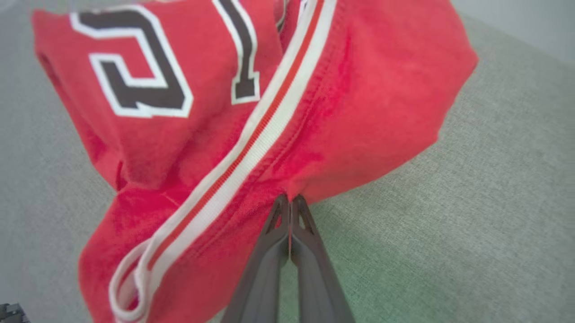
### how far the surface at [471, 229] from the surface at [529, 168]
That's roughly 6.9 cm.

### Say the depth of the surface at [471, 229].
Around 13.0 cm.

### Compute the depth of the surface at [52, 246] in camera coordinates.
Roughly 14.6 cm.

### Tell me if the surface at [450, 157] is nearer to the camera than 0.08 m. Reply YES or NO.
NO.

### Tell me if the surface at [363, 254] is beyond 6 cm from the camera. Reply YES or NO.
YES.

